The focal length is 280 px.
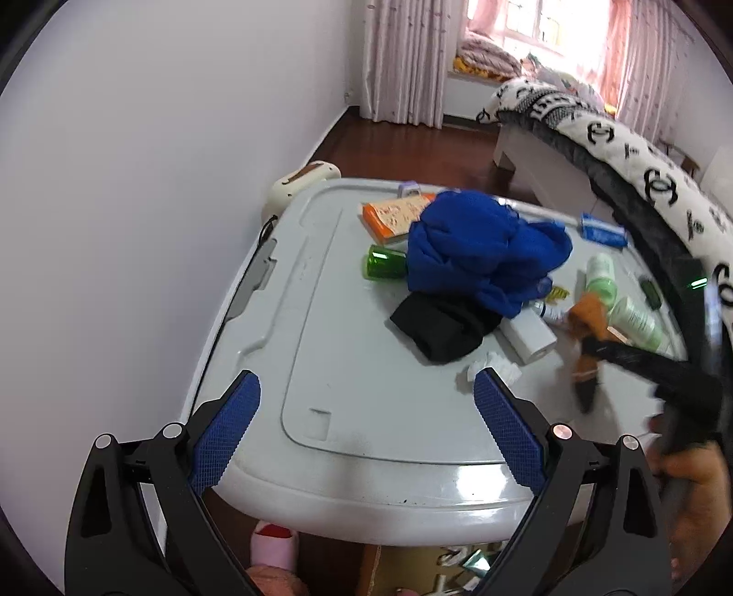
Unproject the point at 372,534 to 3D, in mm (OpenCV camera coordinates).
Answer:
(2, 169, 151)

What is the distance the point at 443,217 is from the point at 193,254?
465mm

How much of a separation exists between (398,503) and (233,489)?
0.413ft

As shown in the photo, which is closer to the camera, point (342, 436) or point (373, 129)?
point (342, 436)

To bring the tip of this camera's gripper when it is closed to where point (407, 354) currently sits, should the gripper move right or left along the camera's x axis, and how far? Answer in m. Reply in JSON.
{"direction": "right", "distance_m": 0.036}

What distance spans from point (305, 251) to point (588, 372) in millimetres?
340

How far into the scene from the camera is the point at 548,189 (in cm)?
87.8

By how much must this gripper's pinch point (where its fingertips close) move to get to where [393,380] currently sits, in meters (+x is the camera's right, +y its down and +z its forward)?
(0.022, 0.035, 0.104)

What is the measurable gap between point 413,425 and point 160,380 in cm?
43.8

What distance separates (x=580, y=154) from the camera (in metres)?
0.546

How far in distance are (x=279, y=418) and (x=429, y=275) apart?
177 mm

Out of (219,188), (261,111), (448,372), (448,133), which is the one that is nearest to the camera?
(448,372)

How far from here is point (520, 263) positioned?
23.2 centimetres

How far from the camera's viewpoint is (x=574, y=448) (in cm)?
5.5

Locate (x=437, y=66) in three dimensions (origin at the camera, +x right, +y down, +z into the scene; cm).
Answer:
(45.8, -153.9, 135.9)

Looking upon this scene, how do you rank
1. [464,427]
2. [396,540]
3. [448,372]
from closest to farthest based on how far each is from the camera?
1. [396,540]
2. [464,427]
3. [448,372]

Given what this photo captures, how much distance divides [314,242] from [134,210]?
0.285 m

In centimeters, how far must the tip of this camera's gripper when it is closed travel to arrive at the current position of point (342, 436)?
10.3

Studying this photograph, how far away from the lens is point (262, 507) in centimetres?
15.6

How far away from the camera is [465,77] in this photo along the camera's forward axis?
4.796ft

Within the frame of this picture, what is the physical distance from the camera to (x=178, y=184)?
0.379m

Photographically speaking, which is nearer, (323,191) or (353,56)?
(323,191)

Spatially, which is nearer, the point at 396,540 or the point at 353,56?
the point at 396,540

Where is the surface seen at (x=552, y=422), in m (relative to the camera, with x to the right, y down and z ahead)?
(0.172, 0.115, 0.204)

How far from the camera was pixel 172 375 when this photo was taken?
1.356 ft

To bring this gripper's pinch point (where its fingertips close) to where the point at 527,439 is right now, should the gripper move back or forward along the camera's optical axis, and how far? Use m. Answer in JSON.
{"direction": "back", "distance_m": 0.064}

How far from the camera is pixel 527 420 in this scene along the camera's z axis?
0.071 meters
